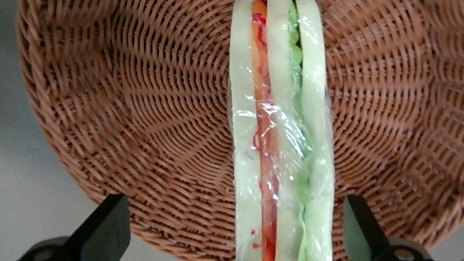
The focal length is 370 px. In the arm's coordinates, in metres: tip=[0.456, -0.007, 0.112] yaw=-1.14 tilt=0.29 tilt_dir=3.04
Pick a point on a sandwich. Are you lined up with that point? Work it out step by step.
Sandwich: pixel (278, 154)
Going straight down, the gripper lands at: (245, 179)
Error right in the image ≈ 0.015 m
Error up in the image ≈ 0.011 m
Image right, in the arm's axes = (cos(yaw), sin(yaw)) = (cos(-1.14), sin(-1.14)) = (0.418, -0.909)
Image up, in the arm's axes = (-sin(yaw), cos(yaw)) = (0.909, 0.418)
Move = error right × image right + error up × image up = 0.015 × (0.418, -0.909) + 0.011 × (0.909, 0.418) = (0.016, -0.009) m
New position = tip + move = (0.456, -0.007) + (0.016, -0.009) = (0.472, -0.016) m
Length of the move = √(0.016² + (-0.009)²) = 0.018 m
Lined up (within 0.02 m)? 0.018 < 0.02, so yes
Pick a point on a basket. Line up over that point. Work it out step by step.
Basket: pixel (132, 40)
Going straight down, the gripper lands at: (245, 179)
Error right in the image ≈ -0.095 m
Error up in the image ≈ 0.039 m
Image right, in the arm's axes = (cos(yaw), sin(yaw)) = (cos(-1.14), sin(-1.14)) = (0.418, -0.909)
Image up, in the arm's axes = (-sin(yaw), cos(yaw)) = (0.909, 0.418)
Move = error right × image right + error up × image up = -0.095 × (0.418, -0.909) + 0.039 × (0.909, 0.418) = (-0.004, 0.103) m
New position = tip + move = (0.456, -0.007) + (-0.004, 0.103) = (0.452, 0.096) m
Length of the move = √((-0.004)² + 0.103²) = 0.103 m
Already lined up (within 0.02 m)? 0.103 ≥ 0.02, so no
